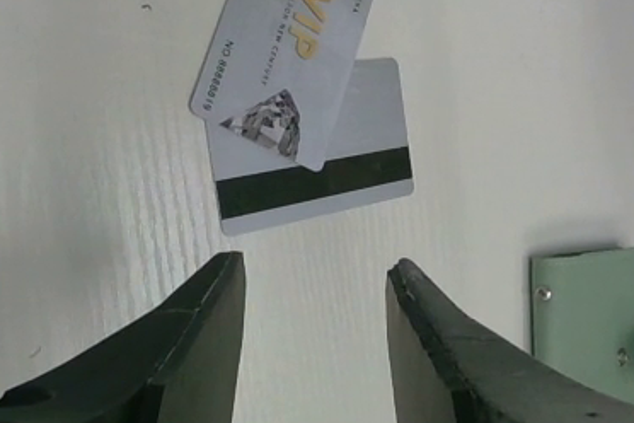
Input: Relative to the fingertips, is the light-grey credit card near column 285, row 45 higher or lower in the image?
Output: higher
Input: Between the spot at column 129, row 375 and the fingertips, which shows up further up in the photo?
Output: the fingertips
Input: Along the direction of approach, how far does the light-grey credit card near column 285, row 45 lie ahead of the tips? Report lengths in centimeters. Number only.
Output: 10.5
